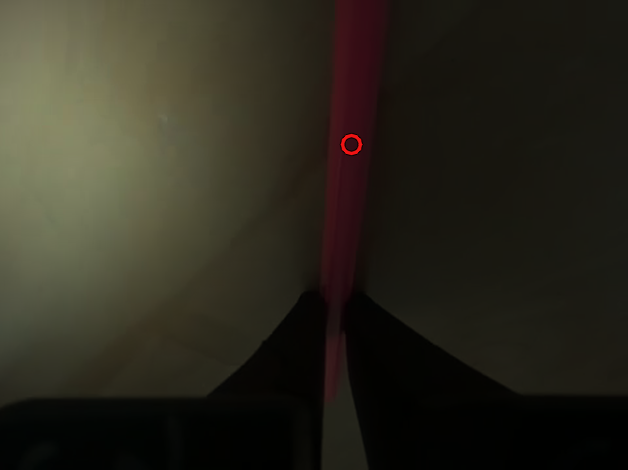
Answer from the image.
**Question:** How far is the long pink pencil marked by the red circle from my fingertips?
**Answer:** 0.053 meters.

